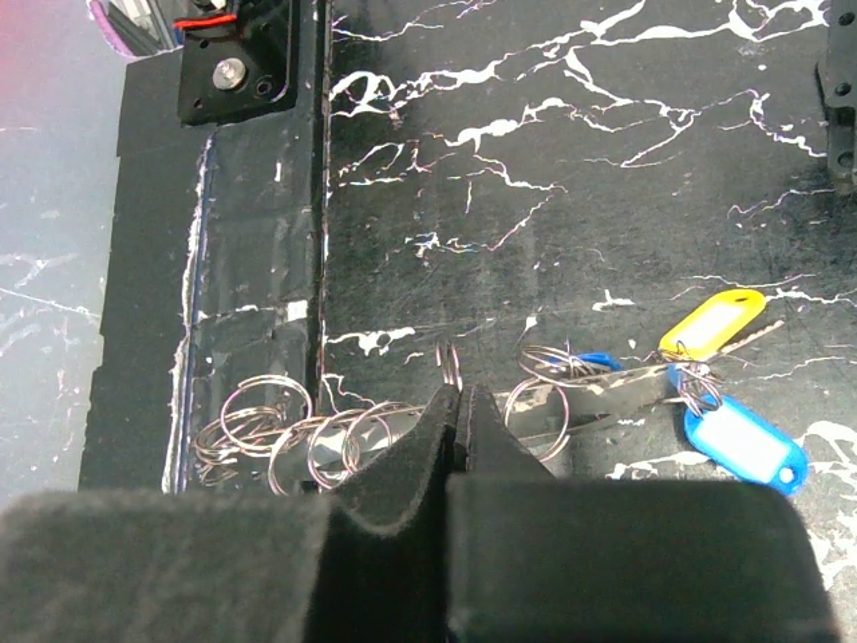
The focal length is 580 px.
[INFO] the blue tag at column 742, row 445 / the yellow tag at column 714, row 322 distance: 47 millimeters
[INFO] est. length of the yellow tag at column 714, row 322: 41 millimeters
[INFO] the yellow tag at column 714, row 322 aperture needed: 18 millimeters
